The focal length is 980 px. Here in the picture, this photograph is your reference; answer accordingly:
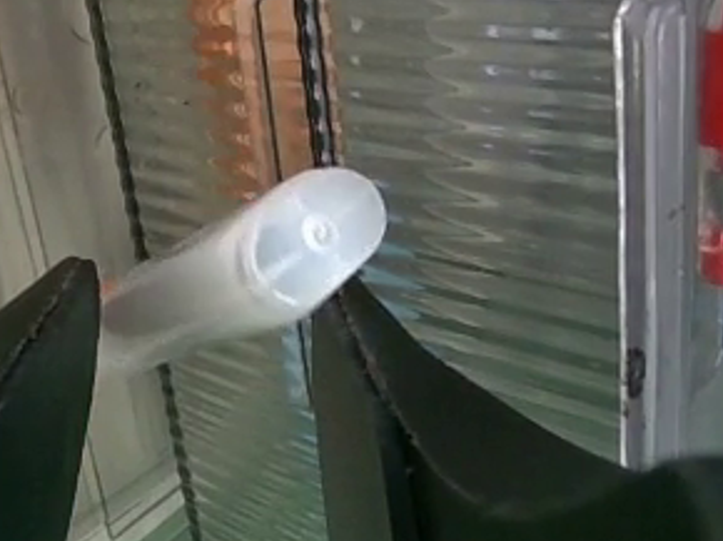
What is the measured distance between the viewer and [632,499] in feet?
0.134

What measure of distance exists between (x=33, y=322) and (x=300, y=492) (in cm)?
8.5

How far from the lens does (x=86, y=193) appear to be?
237 millimetres

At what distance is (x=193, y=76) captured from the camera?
15.3 cm

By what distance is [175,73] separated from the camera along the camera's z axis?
6.10 inches

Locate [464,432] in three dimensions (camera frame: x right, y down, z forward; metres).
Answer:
(0.009, 0.014, 0.087)

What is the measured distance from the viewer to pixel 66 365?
0.121 metres

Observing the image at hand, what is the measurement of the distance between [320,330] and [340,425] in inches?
0.94

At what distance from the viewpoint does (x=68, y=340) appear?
0.122m

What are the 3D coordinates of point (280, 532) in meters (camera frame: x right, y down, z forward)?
(-0.016, 0.050, 0.192)

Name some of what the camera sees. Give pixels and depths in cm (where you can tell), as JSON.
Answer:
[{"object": "red pen", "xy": [721, 73], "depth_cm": 24.1}, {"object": "translucent white marker-like tube", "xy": [248, 268]}]

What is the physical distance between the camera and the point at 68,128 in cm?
22.9

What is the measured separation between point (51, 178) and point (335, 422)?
138mm

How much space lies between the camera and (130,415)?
10.39 inches
